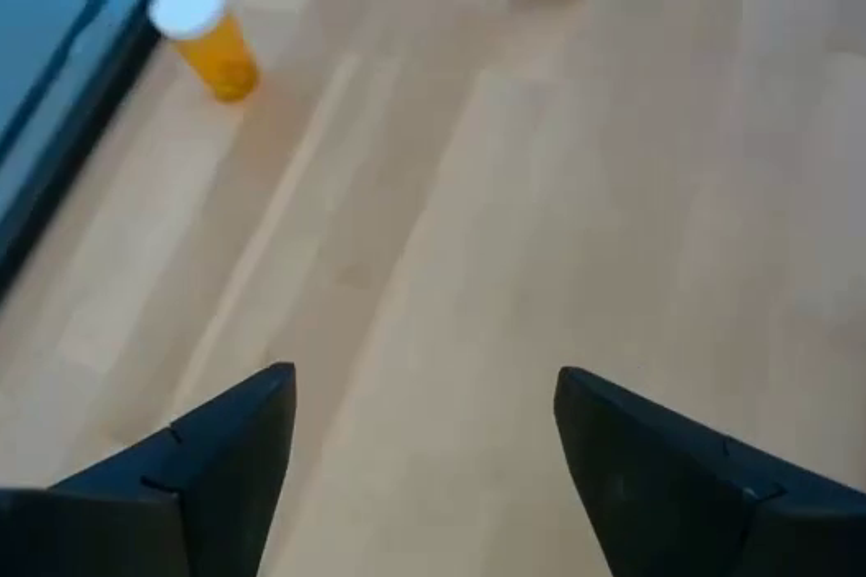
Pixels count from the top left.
> Is the small bottle less than 10 cm from where the fingers end?
No
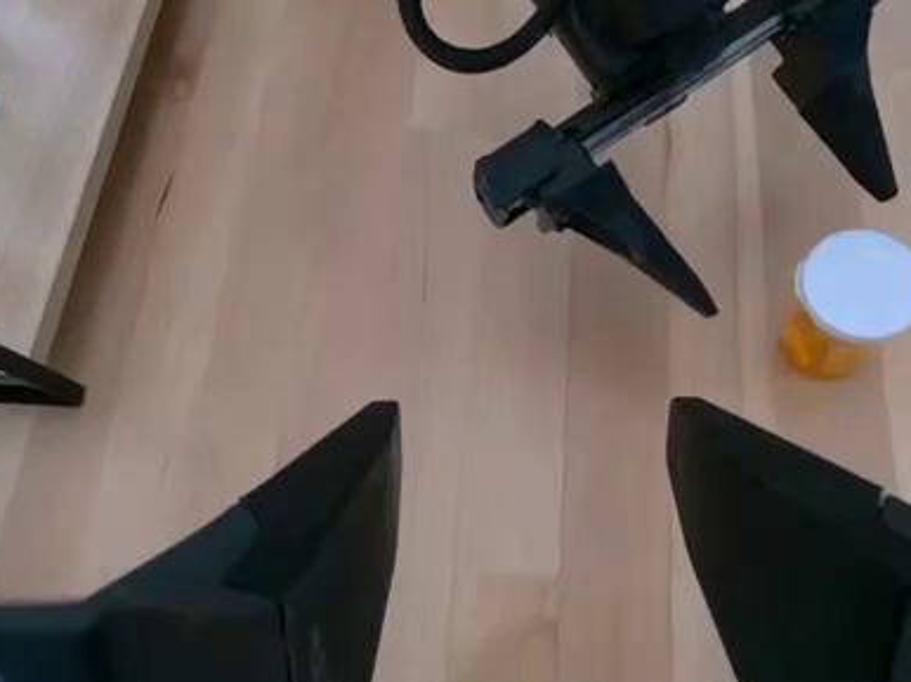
> Is the white cap at pixel <862, 277> less than 46 cm from where the fingers end?
Yes
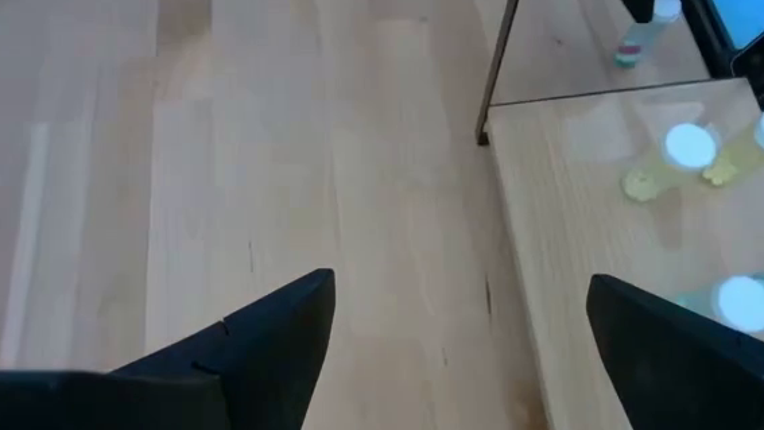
> Is the cap at pixel <744, 305> less than 34 cm from where the fingers end?
Yes
